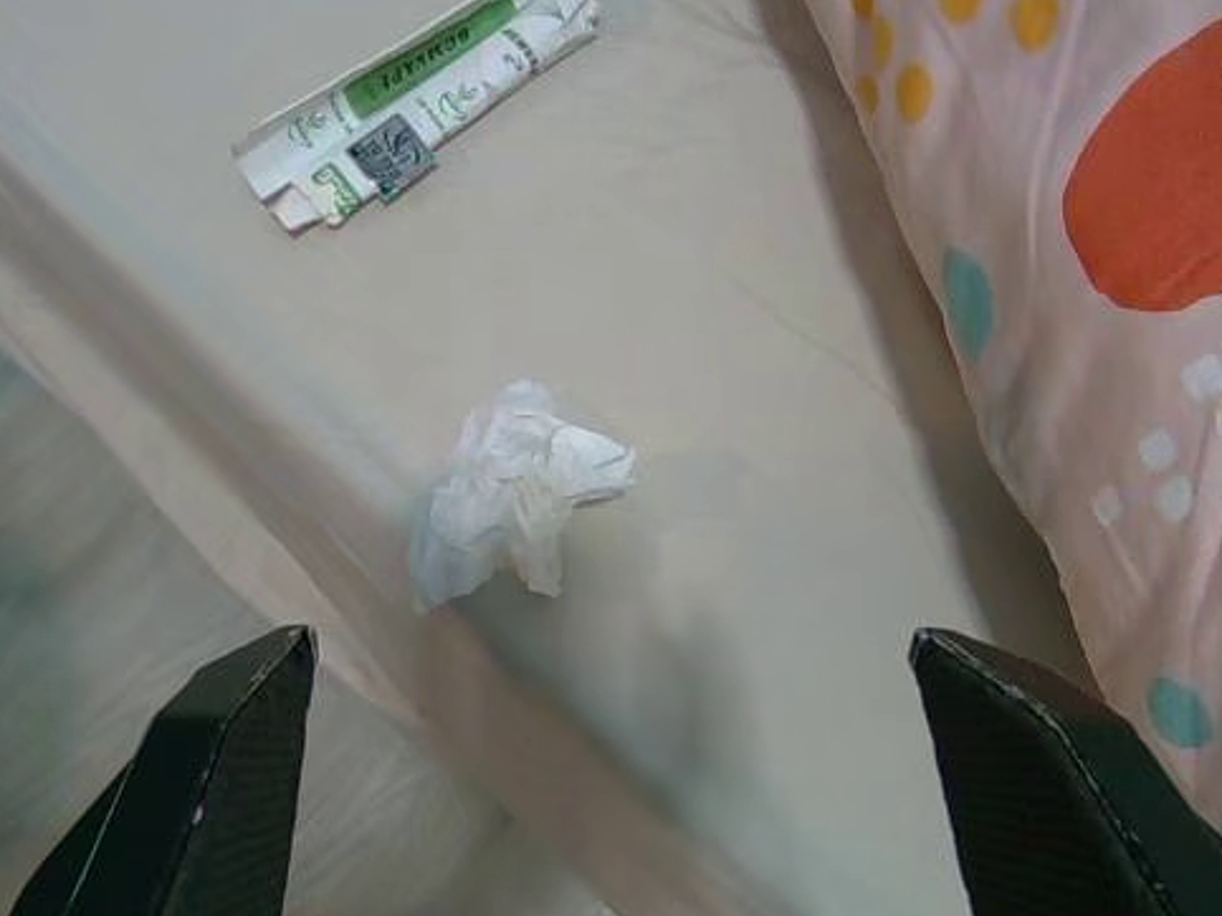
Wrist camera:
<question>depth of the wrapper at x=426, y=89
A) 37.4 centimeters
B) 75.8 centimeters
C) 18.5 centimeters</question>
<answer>A)</answer>
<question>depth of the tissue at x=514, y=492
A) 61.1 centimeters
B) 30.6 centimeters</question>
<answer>B)</answer>
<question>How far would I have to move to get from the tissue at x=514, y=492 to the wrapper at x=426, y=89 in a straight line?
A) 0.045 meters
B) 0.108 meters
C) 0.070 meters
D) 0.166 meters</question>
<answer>D)</answer>
